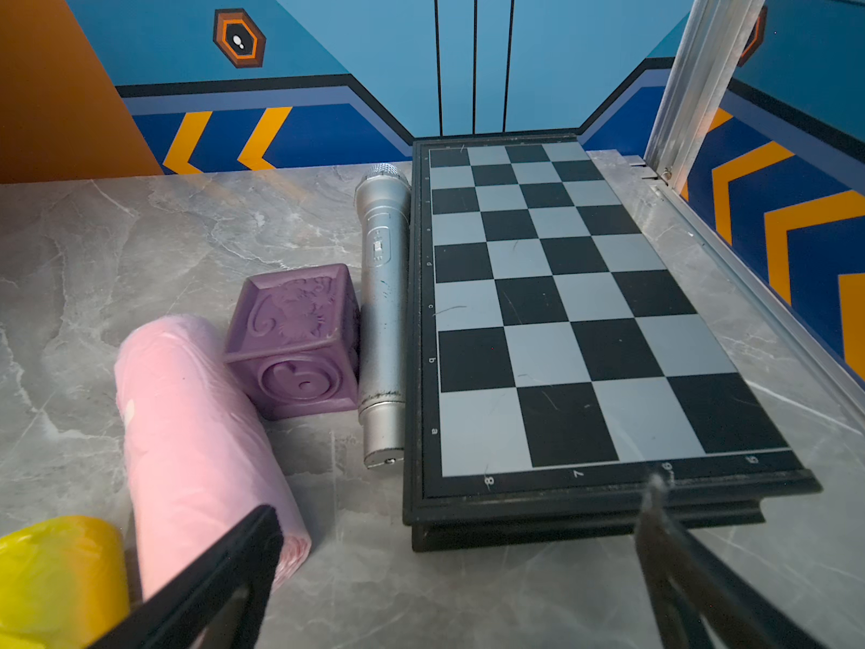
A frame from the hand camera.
If the wrist camera were rolled a half turn about its viewing axis before the shot, which side of the yellow roll near (34, 591) would the grey microphone appear on, left or right?
Answer:
left
If the gripper closed right now aiming at the purple cube near (290, 348), on which side of the purple cube near (290, 348), from the camera's view, would the gripper close, left or right?
Answer:
right
From the camera's view, which way would the yellow roll near (34, 591) have to be slid to move it away from the gripper, right or left?
Answer:
left
Suppose someone stood far beyond both objects, looking straight back toward the camera. Which would be nearer to them, the grey microphone or the purple cube near (290, 348)?
Answer:
the grey microphone
To make space for a caption beside the pink roll near (204, 471), away from the grey microphone, should the image be padded on the left or right edge?
Answer:
left
If the camera faces along -z, as in OpenGL, which would have the larger z coordinate, the yellow roll near (34, 591) or the grey microphone?
Answer:
the yellow roll
